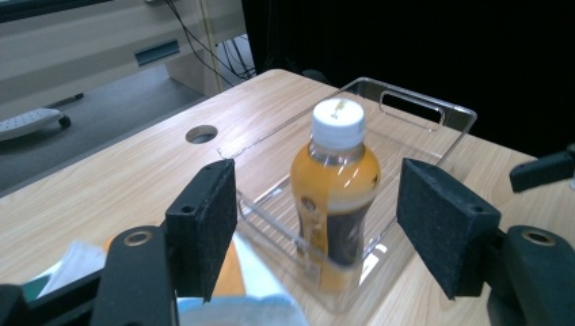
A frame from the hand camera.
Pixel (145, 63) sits 135 cm from the camera.
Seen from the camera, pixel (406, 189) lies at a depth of 10 cm.
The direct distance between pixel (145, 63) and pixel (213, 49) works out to 37 cm.
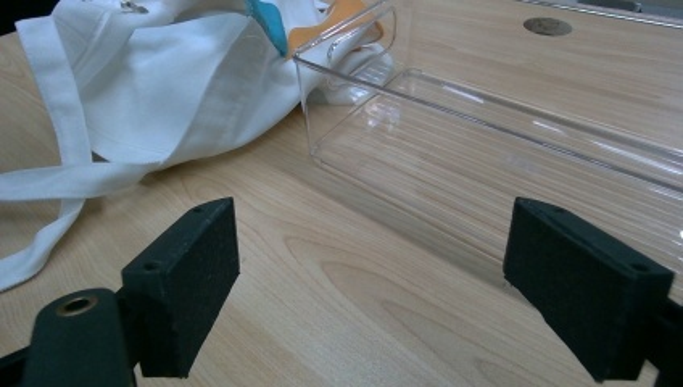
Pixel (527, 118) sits 28 cm from the camera.
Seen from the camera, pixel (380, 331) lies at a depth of 17 cm.
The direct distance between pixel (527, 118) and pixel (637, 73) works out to 13 cm.
